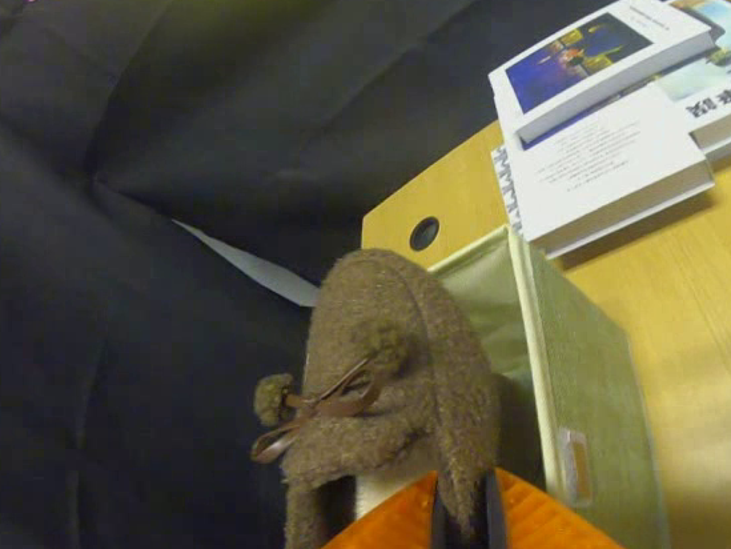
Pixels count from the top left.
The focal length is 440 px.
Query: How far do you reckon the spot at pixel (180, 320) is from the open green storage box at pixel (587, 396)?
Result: approximately 81.3 centimetres
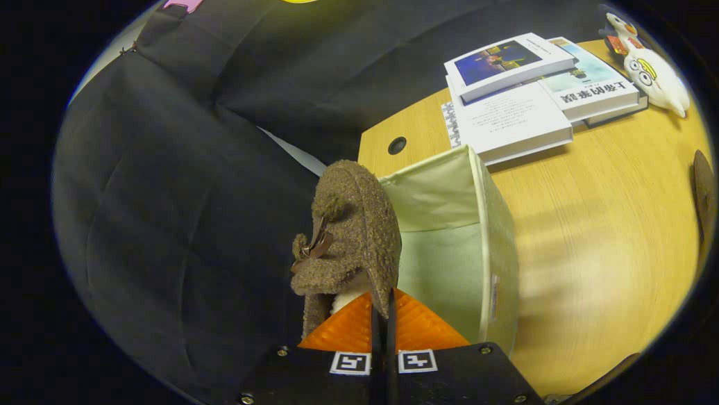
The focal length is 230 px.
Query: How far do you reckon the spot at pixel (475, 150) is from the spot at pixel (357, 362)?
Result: approximately 30.8 centimetres
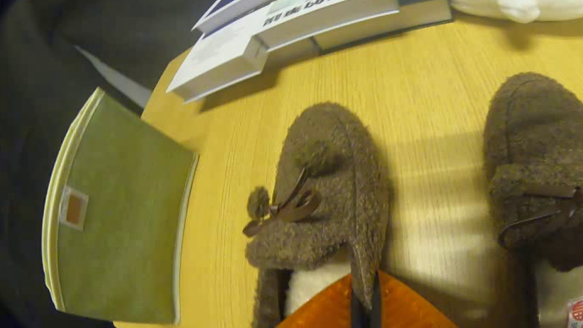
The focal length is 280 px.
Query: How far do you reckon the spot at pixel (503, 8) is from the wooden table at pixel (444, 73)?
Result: approximately 9.0 centimetres
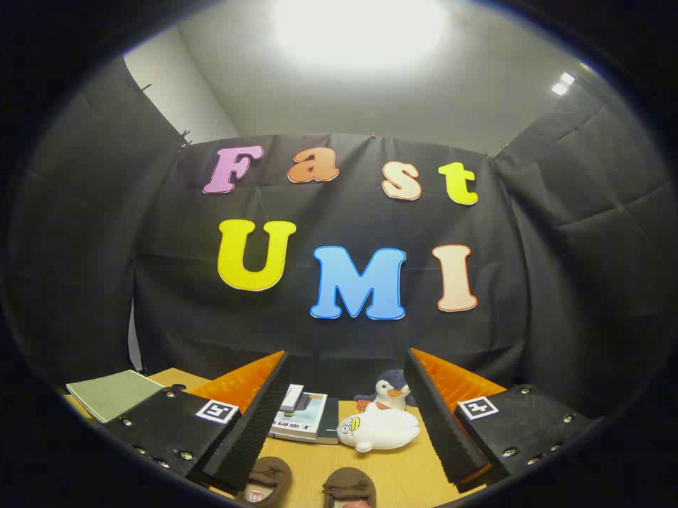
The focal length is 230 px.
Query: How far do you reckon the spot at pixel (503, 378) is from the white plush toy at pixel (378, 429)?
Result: approximately 64.9 centimetres
